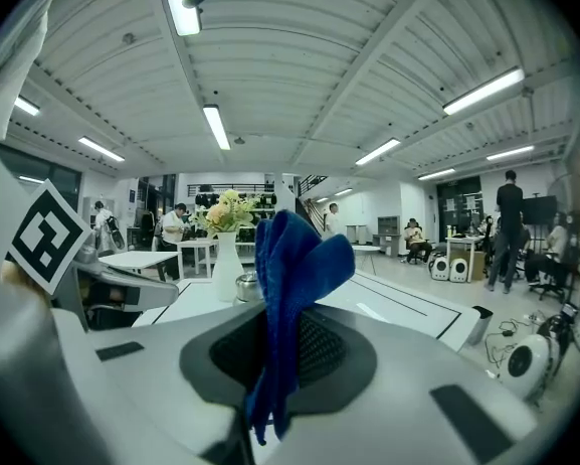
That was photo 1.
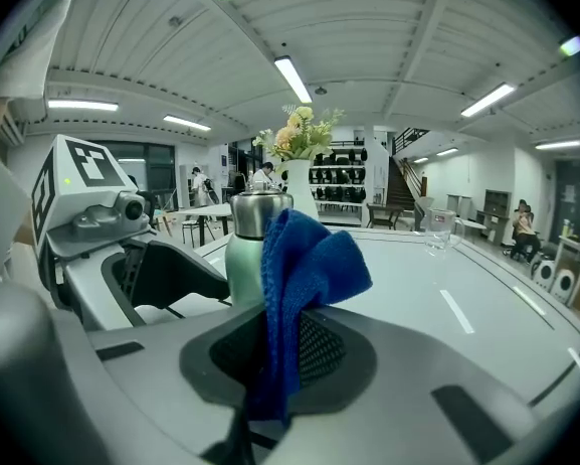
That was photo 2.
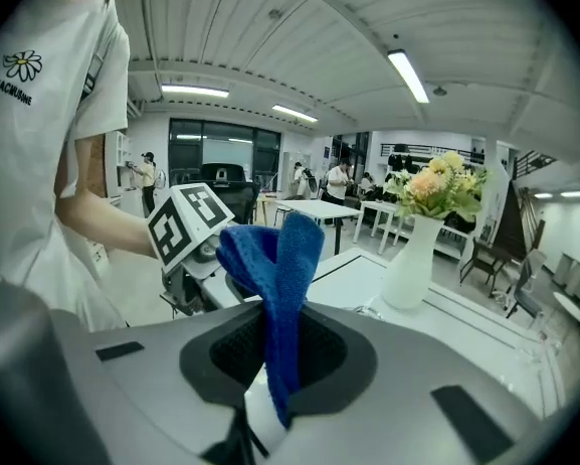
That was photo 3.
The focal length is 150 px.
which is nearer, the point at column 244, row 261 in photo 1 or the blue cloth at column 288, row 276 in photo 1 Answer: blue cloth at column 288, row 276 in photo 1
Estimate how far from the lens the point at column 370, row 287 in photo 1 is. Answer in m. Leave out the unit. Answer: 0.49
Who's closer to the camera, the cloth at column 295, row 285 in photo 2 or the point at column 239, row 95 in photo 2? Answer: cloth at column 295, row 285 in photo 2
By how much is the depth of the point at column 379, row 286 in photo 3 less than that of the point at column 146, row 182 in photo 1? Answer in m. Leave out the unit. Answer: 3.05
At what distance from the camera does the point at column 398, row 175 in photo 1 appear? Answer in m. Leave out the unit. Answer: 3.67
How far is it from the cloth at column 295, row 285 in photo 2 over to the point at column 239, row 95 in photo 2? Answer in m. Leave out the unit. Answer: 3.57
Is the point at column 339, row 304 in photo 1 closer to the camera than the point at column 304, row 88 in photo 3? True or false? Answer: true
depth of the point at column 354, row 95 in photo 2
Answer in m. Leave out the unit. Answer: 2.16
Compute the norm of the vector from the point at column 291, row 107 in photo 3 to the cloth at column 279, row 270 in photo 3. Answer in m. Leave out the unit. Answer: 4.23
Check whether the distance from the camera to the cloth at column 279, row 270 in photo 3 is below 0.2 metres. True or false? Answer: true
